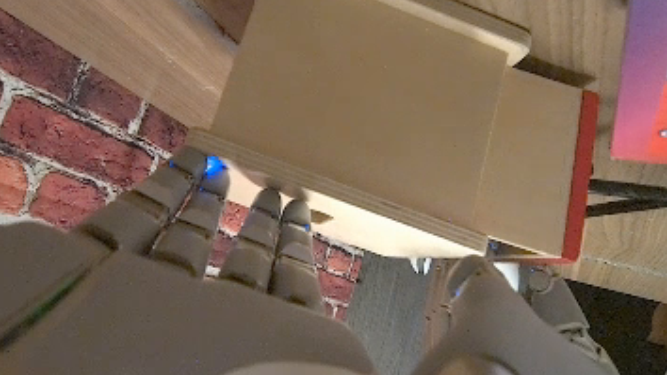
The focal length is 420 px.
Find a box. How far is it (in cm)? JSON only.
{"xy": [375, 117], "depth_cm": 20.2}
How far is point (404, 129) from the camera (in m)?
0.203
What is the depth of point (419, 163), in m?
0.201
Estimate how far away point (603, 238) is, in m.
0.498
